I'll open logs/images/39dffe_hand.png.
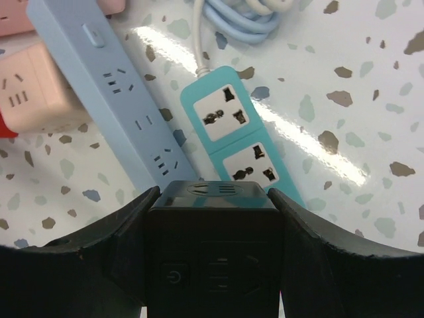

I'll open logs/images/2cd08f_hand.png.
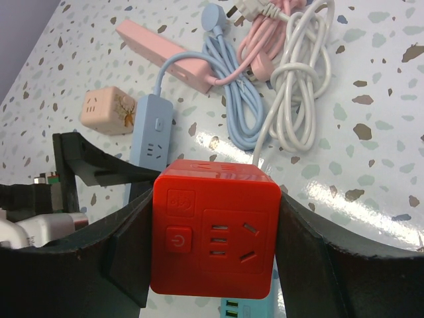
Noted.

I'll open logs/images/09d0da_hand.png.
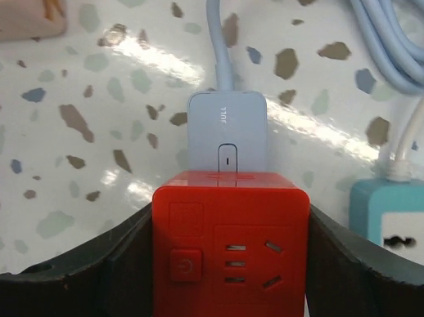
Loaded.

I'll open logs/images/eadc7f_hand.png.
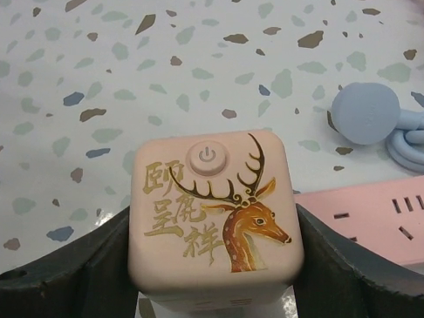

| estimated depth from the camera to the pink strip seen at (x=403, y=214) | 17 cm |
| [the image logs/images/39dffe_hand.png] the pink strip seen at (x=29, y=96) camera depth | 19 cm |
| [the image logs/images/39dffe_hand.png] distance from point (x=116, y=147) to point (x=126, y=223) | 11 cm |
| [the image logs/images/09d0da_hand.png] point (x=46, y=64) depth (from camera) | 22 cm |
